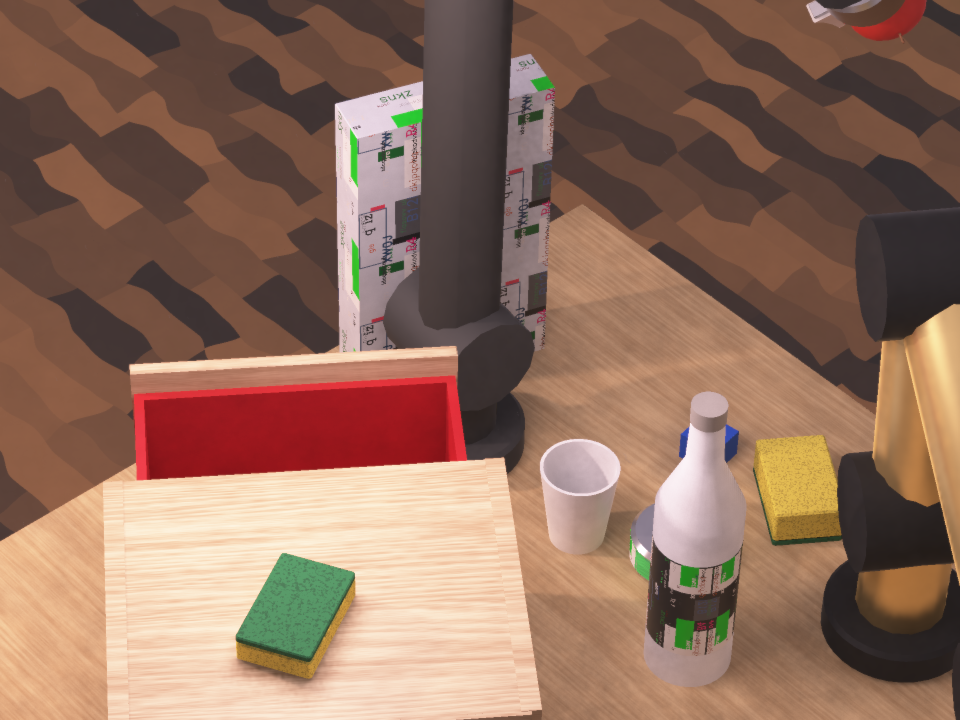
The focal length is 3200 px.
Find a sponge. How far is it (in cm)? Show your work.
Pixel: (295, 615)
Edge pixels: (258, 595), (333, 634)
Size in the image = sqrt((333 - 258)**2 + (634 - 595)**2) = 85 px
True size ~ 6.5 cm
Distance = focal length * true size / size in the image = 3200 * 6.5 / 85 = 244.7 cm
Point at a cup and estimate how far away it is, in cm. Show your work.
Pixel: (578, 493)
Edge pixels: (580, 439), (580, 553)
Size in the image = 553 - 439 = 114 px
True size ~ 10.2 cm
Distance = focal length * true size / size in the image = 3200 * 10.2 / 114 = 286.3 cm
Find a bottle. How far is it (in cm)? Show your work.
Pixel: (696, 556)
Edge pixels: (652, 535), (742, 543)
Size in the image = sqrt((742 - 652)**2 + (543 - 535)**2) = 90 px
True size ~ 7.5 cm
Distance = focal length * true size / size in the image = 3200 * 7.5 / 90 = 266.7 cm
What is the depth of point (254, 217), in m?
4.38
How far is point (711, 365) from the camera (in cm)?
305.0
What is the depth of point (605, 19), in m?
4.71
